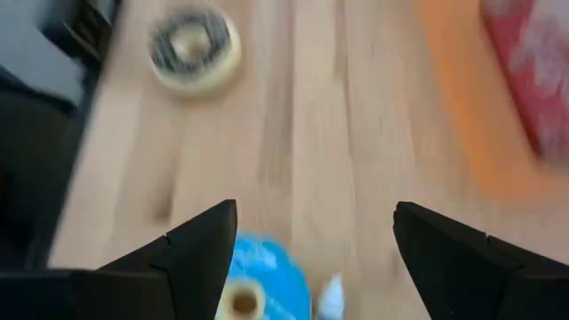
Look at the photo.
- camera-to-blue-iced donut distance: 17.1cm
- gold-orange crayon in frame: No
